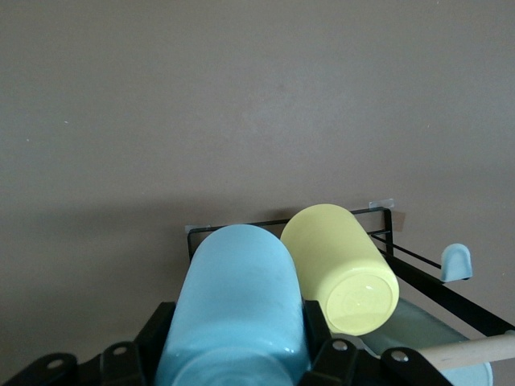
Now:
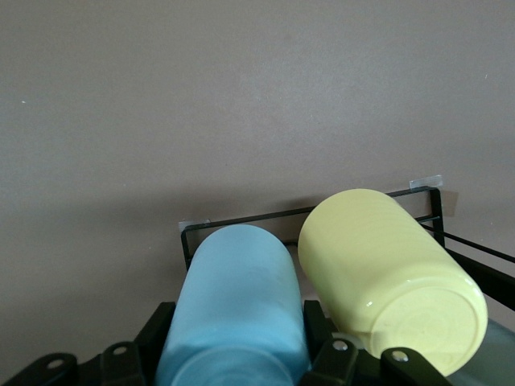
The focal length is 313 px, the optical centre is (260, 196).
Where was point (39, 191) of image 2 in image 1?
[72, 194]
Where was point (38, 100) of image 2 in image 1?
[79, 121]
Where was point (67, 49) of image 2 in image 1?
[106, 83]
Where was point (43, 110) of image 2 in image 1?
[82, 129]
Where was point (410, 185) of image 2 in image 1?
[369, 205]
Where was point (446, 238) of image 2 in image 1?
[394, 248]
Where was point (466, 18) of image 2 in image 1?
[414, 83]
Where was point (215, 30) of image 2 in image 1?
[225, 77]
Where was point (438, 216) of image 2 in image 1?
[389, 231]
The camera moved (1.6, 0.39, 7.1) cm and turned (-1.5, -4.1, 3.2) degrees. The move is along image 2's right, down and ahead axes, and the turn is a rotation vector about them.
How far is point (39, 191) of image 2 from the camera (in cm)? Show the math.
Match in image 1: (72, 194)
Lens distortion: small
With the camera's turn undone = (72, 194) rotated by (1.5, 4.1, -3.2) degrees = (101, 196)
Shift in x = 101 − 39 = 62 px
Pixels from centre = 101 − 260 = -159 px
Depth = (focal length × move right − pixels from centre × move ahead) / shift = (313 × 1.6 − (-159) × 7.1) / 62 = (500.8 − (-1128.9)) / 62 = 1629.7 / 62 = 26.3 cm
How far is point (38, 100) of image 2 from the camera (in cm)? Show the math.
Match in image 1: (79, 121)
Lens distortion: small
With the camera's turn undone = (79, 121) rotated by (1.5, 4.1, -3.2) degrees = (103, 125)
Shift in x = 103 − 38 = 65 px
Pixels from centre = 103 − 260 = -157 px
Depth = (focal length × move right − pixels from centre × move ahead) / shift = (313 × 1.6 − (-157) × 7.1) / 65 = (500.8 − (-1114.7)) / 65 = 1615.5 / 65 = 24.9 cm
